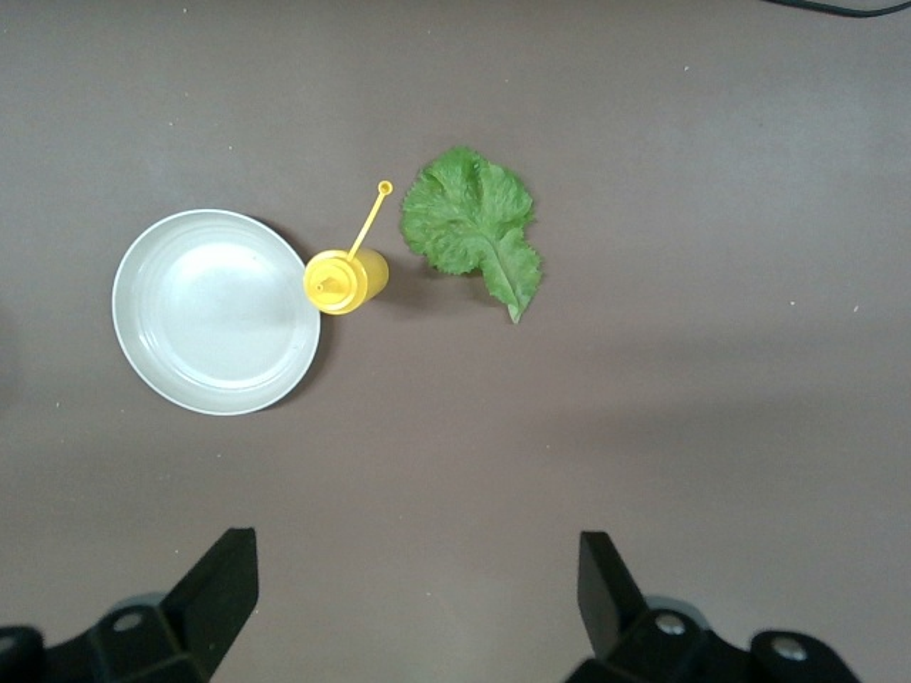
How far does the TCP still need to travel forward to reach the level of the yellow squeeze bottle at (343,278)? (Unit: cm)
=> Close to 24.3 centimetres.
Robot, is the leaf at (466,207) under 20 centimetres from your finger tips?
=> nope
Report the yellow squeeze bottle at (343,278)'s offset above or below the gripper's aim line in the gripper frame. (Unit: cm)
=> It's 7.9 centimetres up.
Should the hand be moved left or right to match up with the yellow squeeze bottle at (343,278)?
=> Left for the yellow squeeze bottle at (343,278).
